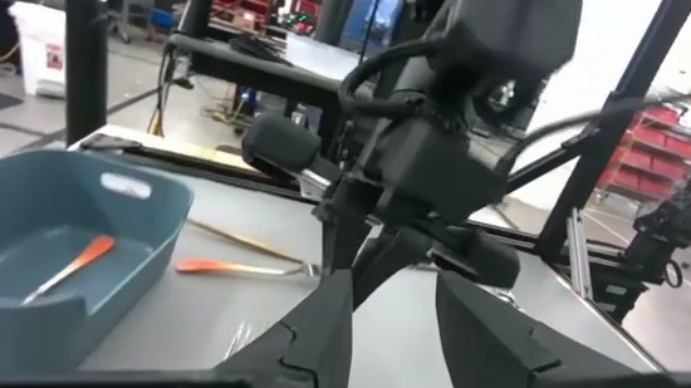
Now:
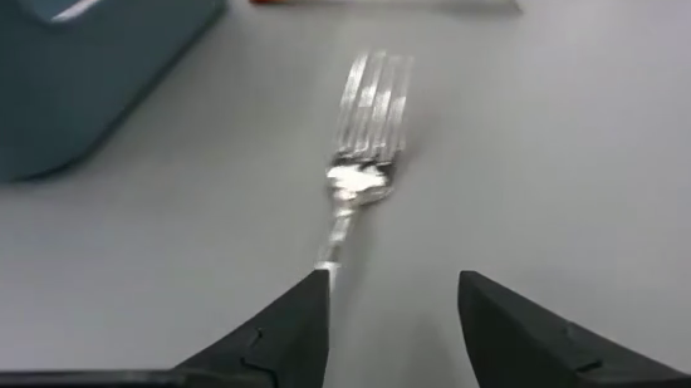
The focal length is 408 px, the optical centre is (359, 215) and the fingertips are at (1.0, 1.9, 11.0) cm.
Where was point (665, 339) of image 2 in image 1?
out of view
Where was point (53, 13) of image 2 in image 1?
[91, 307]
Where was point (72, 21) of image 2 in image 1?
[98, 310]
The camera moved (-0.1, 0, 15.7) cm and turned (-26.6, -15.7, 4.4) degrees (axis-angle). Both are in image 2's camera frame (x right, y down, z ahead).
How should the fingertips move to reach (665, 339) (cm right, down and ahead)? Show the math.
Match in image 1: out of view, so can't triangulate
Depth ≈ 12.2 cm
Right of the camera ≈ 9.3 cm
Down from the camera ≈ 3.8 cm
Offset = (right, down, depth) - fingertips = (9.3, 3.8, 12.2) - (1.0, 1.9, 11.0) = (8.3, 1.9, 1.2) cm
Would the fingertips close on that exact spot? no
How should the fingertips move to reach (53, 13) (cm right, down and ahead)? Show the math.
Match in image 1: (91, 307)
Lens distortion: small
With the camera's turn undone = (91, 307) rotated by (26.6, 15.7, -4.4) degrees = (231, 128)
Parallax in x = 231 - 53 = 178 px
Pixels from centre = 231 - 359 = -128 px
Depth = (focal length * move right - pixels from centre * move ahead) / parallax = (408 * (-0.1) - (-128) * 15.7) / 178 = (-40.8 - (-2009.6)) / 178 = 1968.8 / 178 = 11.1 cm
Right of the camera = (x - centre x) * depth / focal length = (53 - 359) * 11.1 / 408 = -8.3 cm
Down from the camera = (y - centre y) * depth / focal length = (13 - 215) * 11.1 / 408 = -5.5 cm
Offset = (right, down, depth) - fingertips = (-8.3, -5.5, 11.1) - (1.0, 1.9, 11.0) = (-9.3, -7.4, 0.1) cm
Would the fingertips close on that exact spot? no
